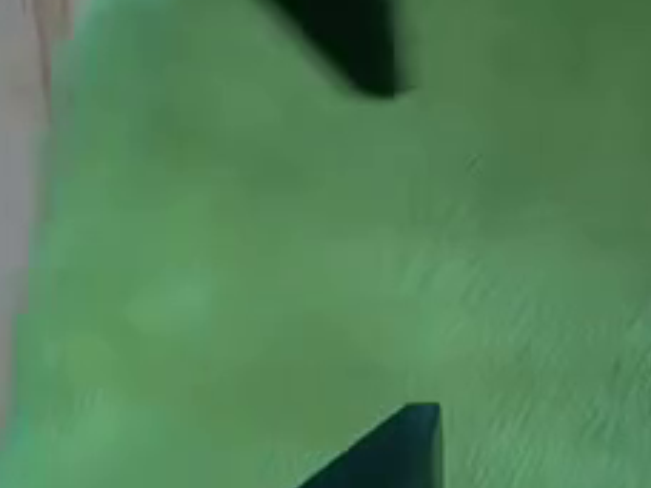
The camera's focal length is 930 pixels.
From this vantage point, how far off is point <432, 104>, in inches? 7.2 inches
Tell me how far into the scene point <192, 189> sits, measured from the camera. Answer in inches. 7.8 inches
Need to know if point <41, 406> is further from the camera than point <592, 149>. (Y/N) Y
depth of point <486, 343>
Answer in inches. 6.3 inches
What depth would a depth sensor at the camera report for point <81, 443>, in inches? 7.2 inches
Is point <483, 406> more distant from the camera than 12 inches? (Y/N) N
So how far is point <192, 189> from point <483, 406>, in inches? 3.1 inches
